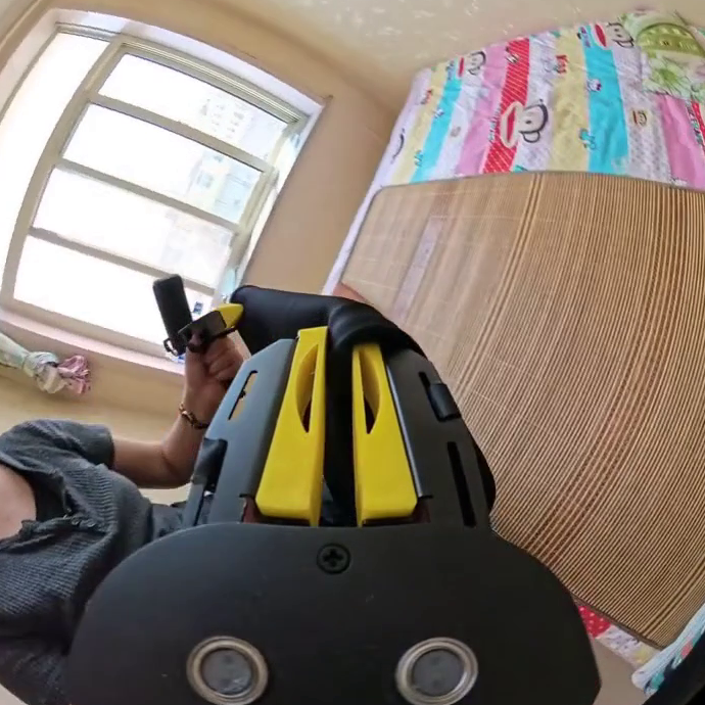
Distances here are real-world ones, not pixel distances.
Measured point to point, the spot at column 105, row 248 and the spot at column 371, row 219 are 141.2 centimetres apart.
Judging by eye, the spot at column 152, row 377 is 134.0 centimetres from the camera.
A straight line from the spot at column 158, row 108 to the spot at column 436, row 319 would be 176.8 centimetres long.
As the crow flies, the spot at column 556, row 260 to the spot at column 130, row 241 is 181.3 centimetres.
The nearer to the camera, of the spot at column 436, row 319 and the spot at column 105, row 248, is the spot at column 436, row 319.
